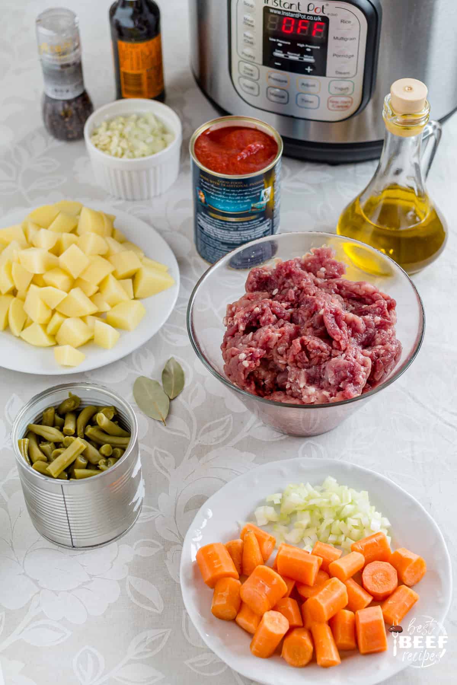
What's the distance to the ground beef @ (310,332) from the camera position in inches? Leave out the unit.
34.6
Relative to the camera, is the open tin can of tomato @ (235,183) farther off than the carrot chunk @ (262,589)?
yep
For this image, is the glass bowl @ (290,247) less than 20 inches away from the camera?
nope
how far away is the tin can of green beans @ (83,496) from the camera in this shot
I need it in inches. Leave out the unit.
32.7
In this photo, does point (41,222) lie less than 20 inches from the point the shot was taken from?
nope
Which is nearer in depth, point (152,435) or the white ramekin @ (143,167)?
point (152,435)
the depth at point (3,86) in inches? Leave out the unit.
50.2
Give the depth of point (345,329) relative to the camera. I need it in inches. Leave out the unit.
34.6
